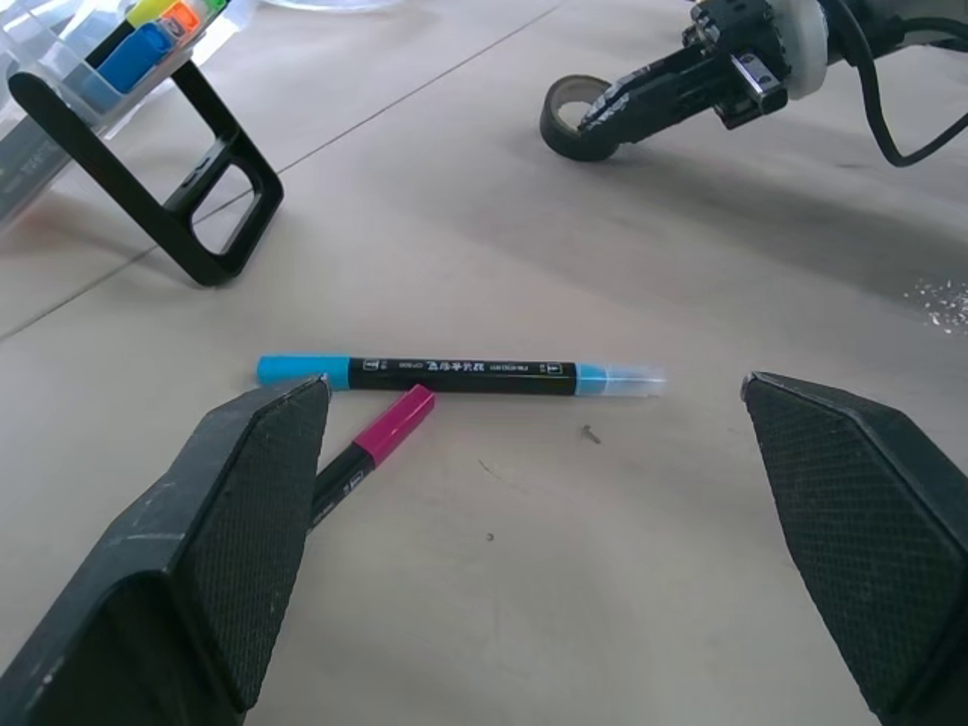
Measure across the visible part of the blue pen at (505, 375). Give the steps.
Physical size ≈ 14.6 cm
Opposite edges: (256, 371), (663, 379)
Apparent size = √((663 - 256)² + (379 - 371)²) = 407 px
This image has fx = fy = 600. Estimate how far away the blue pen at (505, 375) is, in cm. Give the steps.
Depth = focal length × physical size / apparent size = 600 × 14.6 / 407 = 21.5 cm
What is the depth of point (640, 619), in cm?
15.7
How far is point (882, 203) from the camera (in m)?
0.32
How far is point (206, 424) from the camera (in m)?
0.07
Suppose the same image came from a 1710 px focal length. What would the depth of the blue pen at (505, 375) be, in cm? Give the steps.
Depth = focal length × physical size / apparent size = 1710 × 14.6 / 407 = 61.3 cm
